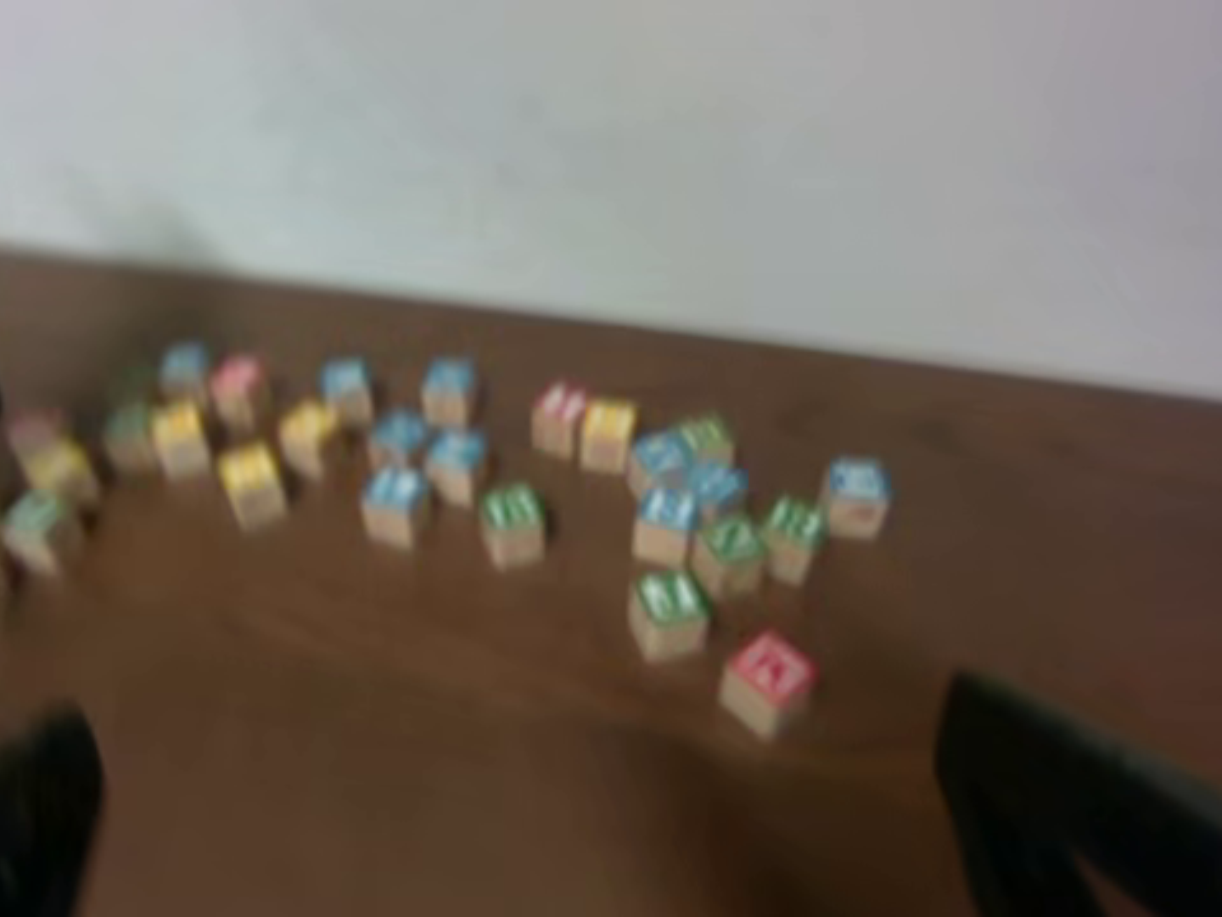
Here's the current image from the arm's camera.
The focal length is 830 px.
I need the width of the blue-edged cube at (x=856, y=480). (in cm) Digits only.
3.4

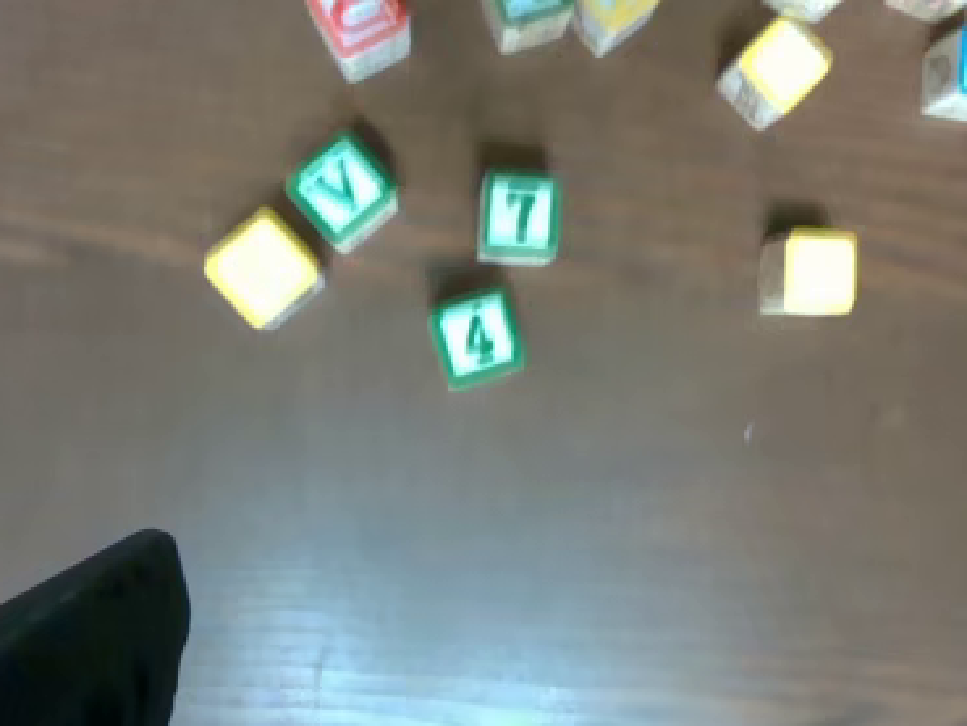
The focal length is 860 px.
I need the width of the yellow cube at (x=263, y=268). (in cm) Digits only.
3.2

